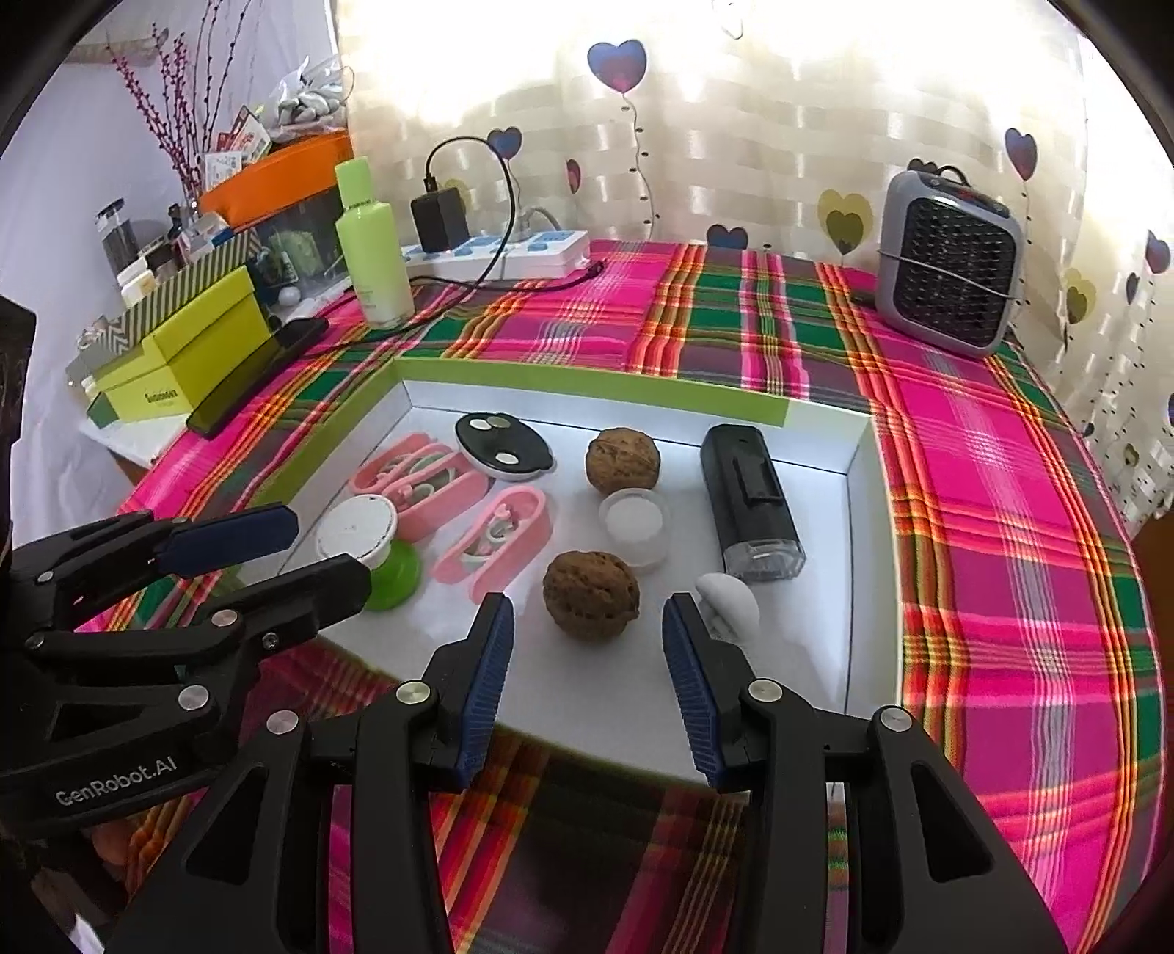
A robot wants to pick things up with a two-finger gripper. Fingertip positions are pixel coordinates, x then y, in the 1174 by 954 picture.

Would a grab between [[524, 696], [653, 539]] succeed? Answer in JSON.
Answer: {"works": false, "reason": "blocked"}

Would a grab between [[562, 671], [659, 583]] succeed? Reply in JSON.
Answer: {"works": true}

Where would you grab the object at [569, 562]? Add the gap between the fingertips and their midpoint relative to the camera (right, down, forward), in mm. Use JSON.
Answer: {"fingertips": [[497, 602], [696, 618]], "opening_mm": 68, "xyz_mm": [3, 40, 147]}

